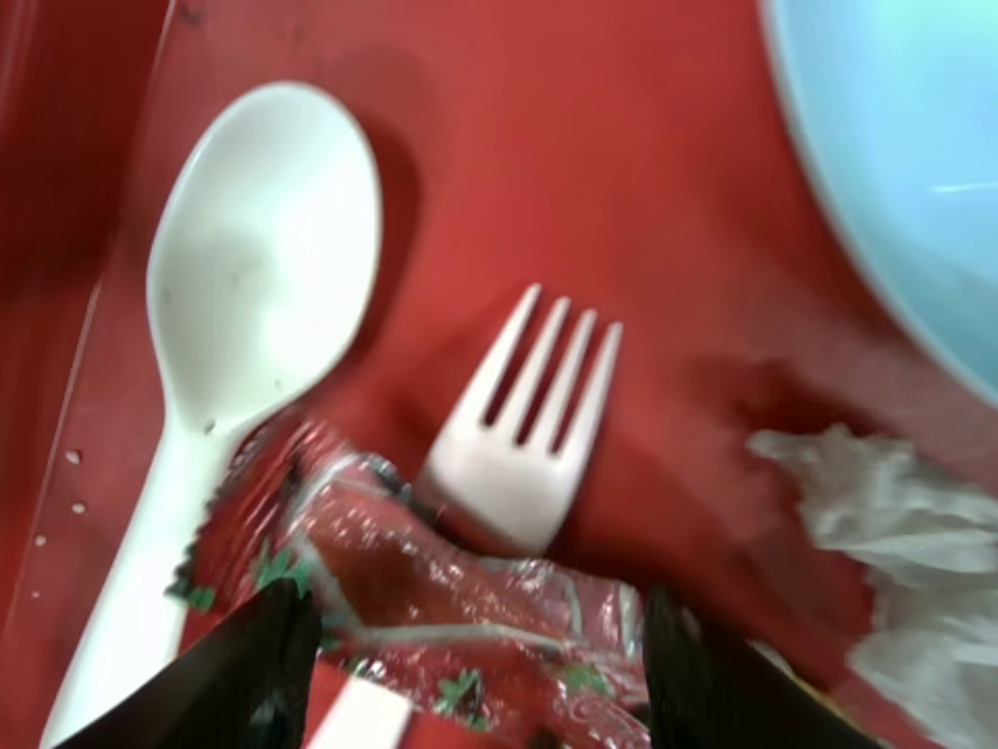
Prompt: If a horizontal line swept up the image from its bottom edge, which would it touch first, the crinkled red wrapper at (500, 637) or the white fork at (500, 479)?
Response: the crinkled red wrapper

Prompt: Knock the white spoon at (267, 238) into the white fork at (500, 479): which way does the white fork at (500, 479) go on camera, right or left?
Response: right

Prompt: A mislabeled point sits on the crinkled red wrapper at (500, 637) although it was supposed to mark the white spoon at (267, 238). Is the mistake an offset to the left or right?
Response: right

